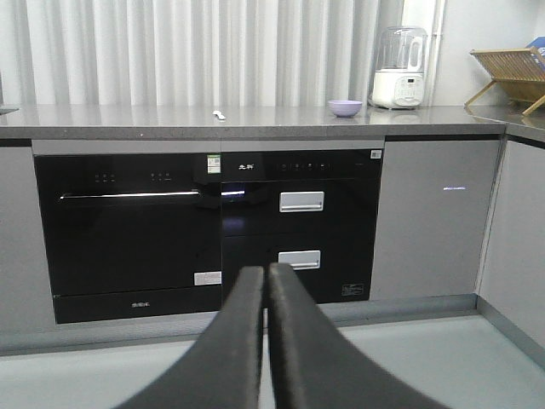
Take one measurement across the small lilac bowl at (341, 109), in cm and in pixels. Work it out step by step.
Real size ≈ 11.4 cm
Opposite edges: (329, 109), (360, 109)
Apparent size = 360 − 329 = 31 px
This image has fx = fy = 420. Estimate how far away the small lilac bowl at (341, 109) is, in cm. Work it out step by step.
Distance from the camera = focal length × real size ÷ apparent size = 420 × 11.4 ÷ 31 = 154.5 cm
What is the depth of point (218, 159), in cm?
141.6
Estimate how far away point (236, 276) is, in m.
1.560
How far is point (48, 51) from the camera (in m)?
1.818
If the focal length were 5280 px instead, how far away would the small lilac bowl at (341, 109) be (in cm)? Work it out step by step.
Distance from the camera = focal length × real size ÷ apparent size = 5280 × 11.4 ÷ 31 = 1941.7 cm
